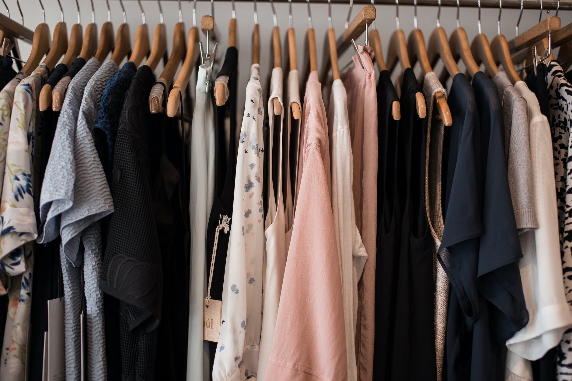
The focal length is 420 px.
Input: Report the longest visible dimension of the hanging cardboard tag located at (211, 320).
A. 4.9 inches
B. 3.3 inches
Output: B
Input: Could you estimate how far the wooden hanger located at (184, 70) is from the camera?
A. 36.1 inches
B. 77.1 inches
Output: A
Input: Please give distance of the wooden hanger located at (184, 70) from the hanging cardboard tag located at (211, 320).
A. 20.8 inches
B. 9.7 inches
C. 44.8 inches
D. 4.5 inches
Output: A
